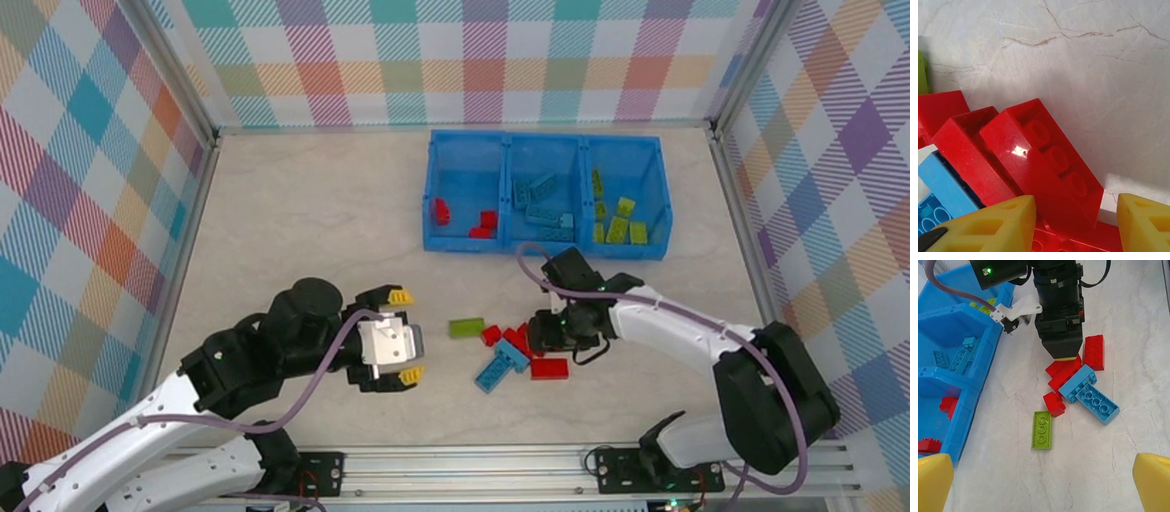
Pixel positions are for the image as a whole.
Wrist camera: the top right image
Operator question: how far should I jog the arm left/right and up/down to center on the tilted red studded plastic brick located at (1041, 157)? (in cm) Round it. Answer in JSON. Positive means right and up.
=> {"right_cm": -1, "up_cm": 2}
